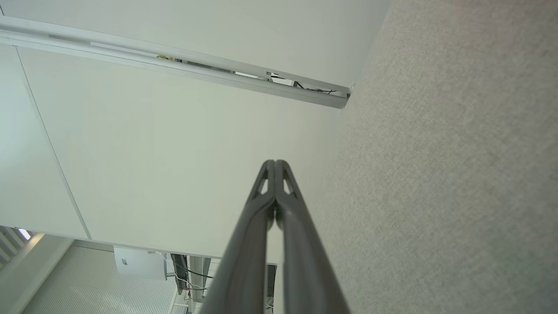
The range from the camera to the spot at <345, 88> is 67.0cm.
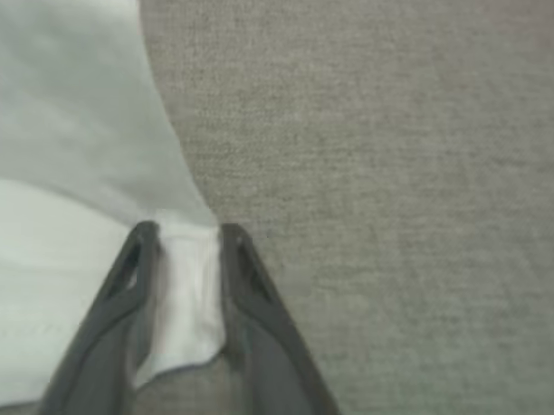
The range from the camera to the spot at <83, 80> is 7.7cm.
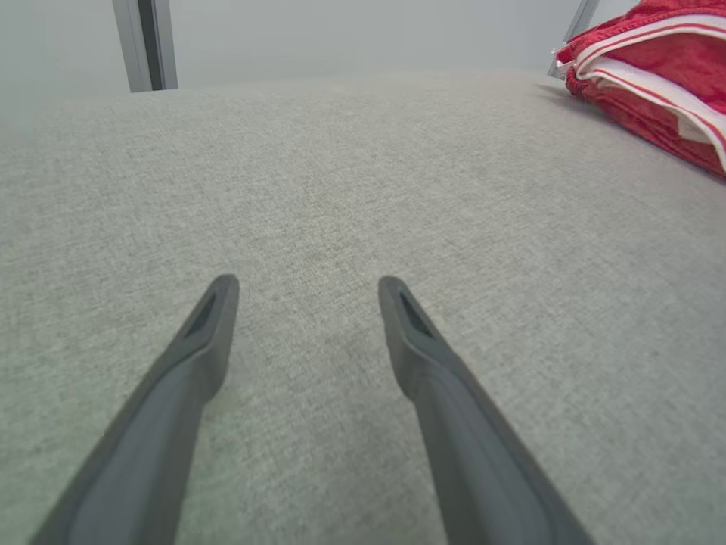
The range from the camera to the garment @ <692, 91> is 30.3cm.
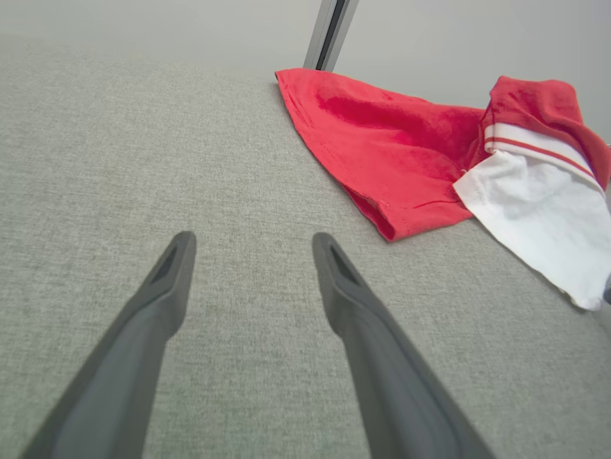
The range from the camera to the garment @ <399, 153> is 27.7cm.
